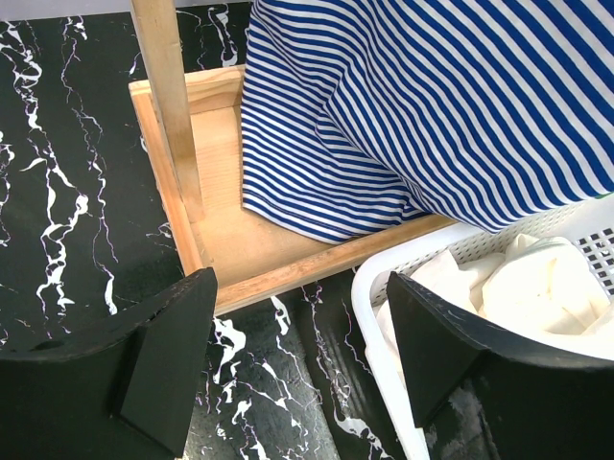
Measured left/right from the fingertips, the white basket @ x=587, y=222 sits 31.4 cm right.
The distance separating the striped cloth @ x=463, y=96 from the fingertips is 17.2 cm.
